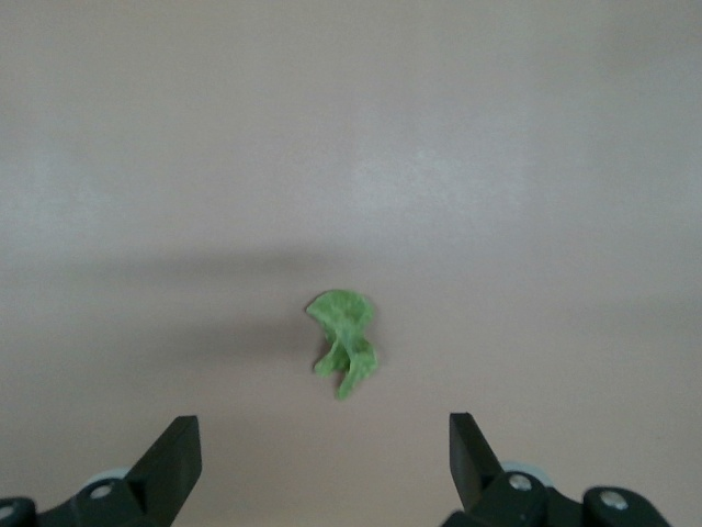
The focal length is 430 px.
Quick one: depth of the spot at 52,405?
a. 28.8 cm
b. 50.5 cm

b

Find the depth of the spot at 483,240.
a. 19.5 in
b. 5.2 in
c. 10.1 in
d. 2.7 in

a

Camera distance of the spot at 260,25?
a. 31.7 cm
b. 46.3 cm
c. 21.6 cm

b

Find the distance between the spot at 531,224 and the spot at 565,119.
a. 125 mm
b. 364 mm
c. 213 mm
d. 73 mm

a

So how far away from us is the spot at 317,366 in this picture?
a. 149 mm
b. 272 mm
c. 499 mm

c

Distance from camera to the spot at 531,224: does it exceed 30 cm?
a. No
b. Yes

b

